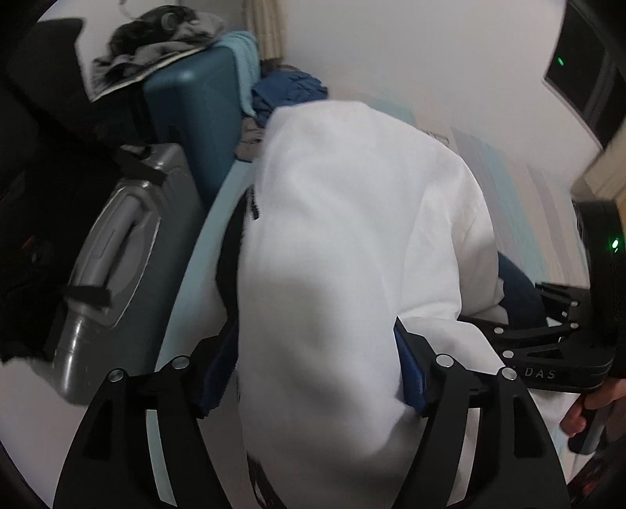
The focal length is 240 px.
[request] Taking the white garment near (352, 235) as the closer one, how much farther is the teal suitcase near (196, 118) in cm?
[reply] around 24.7 cm
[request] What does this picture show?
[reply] A gripper's black jaws hold a white garment over a striped bed, with suitcases standing to the left and another hand-held gripper on the right.
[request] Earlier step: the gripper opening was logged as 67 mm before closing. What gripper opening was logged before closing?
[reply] 67 mm
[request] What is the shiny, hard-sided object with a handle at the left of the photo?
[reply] A suitcase
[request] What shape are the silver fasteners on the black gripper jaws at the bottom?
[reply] They are round.
